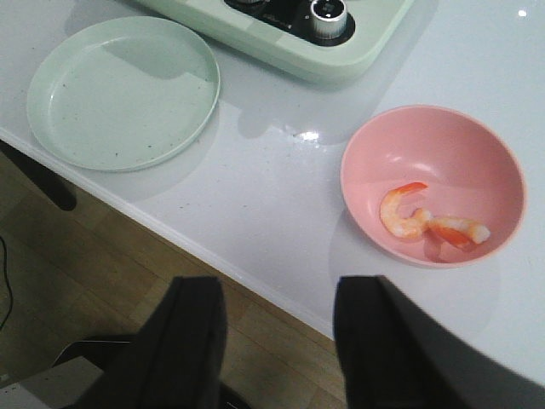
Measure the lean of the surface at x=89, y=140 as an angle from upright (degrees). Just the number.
89

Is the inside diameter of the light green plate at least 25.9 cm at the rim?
No.

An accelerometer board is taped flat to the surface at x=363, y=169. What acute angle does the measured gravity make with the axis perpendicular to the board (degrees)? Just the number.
60

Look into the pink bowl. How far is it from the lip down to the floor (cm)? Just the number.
5.1

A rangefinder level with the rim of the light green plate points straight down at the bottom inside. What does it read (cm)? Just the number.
1.6

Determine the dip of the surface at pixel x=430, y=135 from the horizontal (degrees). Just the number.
60

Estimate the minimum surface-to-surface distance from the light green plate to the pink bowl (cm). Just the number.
13.6

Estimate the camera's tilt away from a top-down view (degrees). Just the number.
24

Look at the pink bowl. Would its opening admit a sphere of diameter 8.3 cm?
Yes.

